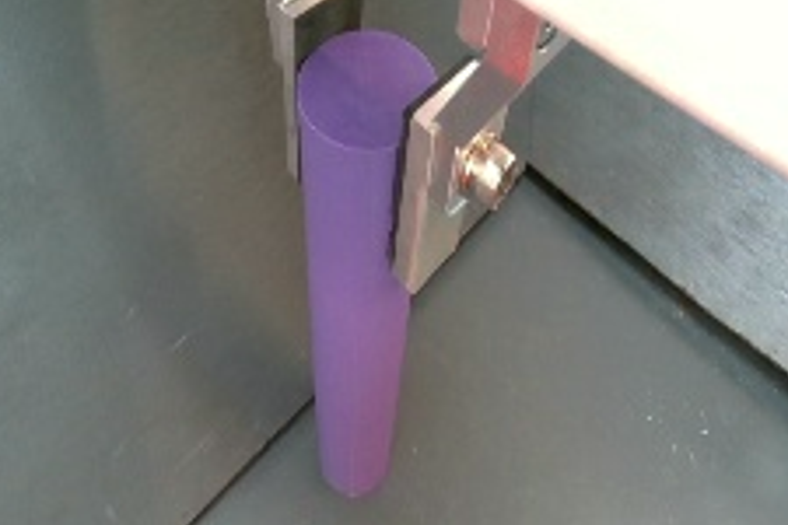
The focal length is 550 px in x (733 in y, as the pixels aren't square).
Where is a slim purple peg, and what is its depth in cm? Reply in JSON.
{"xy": [358, 92], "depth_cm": 13.1}
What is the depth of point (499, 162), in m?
0.12
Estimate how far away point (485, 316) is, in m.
0.28
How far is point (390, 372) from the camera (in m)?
0.19
